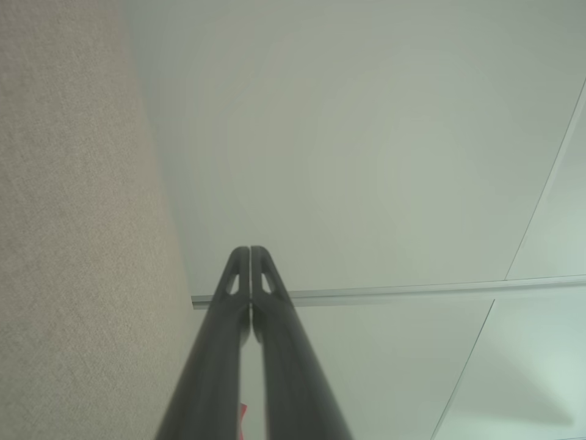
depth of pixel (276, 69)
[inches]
~24.5 inches
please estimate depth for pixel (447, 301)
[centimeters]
~91.7 centimeters
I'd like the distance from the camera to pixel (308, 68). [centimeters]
~62.7 centimeters
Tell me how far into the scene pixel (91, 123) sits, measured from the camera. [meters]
~0.223 meters
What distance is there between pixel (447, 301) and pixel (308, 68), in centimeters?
~74.5 centimeters
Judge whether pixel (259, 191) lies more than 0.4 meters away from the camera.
yes
